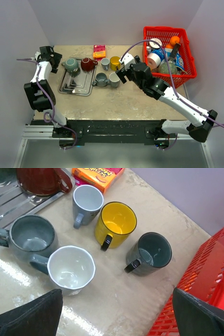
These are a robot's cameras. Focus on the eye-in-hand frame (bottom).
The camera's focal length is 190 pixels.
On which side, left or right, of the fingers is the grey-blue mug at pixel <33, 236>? left
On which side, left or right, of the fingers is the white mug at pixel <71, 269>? left
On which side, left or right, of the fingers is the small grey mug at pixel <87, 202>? left
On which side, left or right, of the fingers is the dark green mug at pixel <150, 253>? right
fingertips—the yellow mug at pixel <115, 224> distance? approx. 371 mm
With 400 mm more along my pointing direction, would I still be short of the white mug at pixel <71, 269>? no
